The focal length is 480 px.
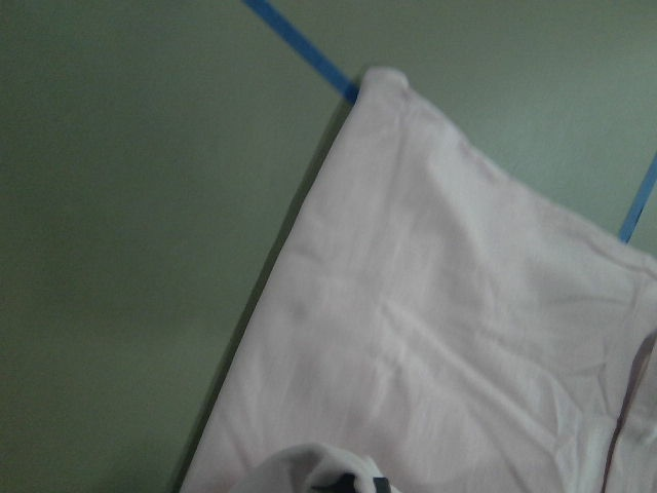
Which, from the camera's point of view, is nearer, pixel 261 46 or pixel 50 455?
pixel 50 455

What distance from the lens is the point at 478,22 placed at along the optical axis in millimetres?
294

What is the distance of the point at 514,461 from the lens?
26.0cm

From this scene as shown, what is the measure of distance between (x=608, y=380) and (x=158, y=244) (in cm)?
26.8

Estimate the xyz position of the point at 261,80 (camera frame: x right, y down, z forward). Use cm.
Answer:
(-3.5, -8.6, 24.4)

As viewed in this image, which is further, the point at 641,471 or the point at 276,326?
the point at 641,471

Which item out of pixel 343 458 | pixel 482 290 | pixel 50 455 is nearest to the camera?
pixel 343 458

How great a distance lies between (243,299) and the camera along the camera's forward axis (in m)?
0.23

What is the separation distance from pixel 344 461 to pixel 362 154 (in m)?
0.16

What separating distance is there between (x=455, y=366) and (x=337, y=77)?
0.17m

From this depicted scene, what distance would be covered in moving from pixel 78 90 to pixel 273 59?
94 millimetres

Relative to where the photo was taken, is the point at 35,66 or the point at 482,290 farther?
the point at 482,290

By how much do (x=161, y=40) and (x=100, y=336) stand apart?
0.14 meters

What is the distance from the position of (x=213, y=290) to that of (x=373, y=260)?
3.24 inches

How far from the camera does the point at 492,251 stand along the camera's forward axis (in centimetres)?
27.3

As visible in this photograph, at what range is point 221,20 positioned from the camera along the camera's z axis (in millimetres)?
242

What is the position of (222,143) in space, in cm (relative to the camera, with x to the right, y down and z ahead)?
(-5.2, -5.2, 23.3)

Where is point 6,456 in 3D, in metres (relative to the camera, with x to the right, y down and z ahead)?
(-0.128, 0.082, 0.188)

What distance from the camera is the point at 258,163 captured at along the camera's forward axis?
0.779 feet

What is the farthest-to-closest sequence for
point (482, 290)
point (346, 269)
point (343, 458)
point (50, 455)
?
point (482, 290) > point (346, 269) > point (50, 455) > point (343, 458)

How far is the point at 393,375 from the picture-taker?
9.59 inches

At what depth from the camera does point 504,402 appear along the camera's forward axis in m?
0.26

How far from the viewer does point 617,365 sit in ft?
0.95
